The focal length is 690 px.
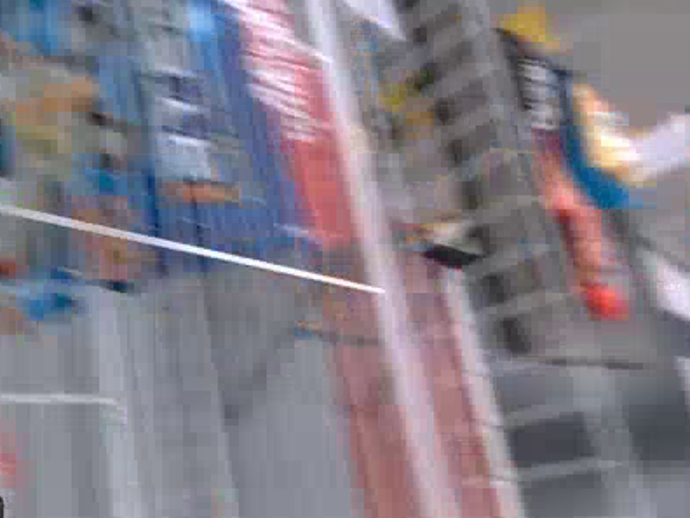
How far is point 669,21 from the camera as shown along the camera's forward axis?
69.54 inches

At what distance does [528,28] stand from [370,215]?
1438mm

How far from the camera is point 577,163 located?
1440mm

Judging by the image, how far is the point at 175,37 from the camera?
0.407m

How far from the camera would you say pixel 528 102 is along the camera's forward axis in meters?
1.411

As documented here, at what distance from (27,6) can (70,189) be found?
129 mm

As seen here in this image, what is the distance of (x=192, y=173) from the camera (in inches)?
15.46

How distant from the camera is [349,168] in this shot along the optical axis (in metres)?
0.451

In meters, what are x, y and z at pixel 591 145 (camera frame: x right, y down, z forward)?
(0.493, -0.226, 1.465)

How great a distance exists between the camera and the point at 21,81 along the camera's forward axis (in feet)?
1.378

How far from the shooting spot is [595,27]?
1724 mm

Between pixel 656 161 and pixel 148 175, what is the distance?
7.850 ft

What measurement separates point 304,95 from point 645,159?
2.261 meters

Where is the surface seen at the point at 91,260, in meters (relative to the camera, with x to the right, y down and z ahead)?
(-0.150, 0.001, 0.396)

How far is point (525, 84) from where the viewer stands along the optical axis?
142.2cm

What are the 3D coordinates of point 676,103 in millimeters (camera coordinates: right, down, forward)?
(958, -447, 2139)
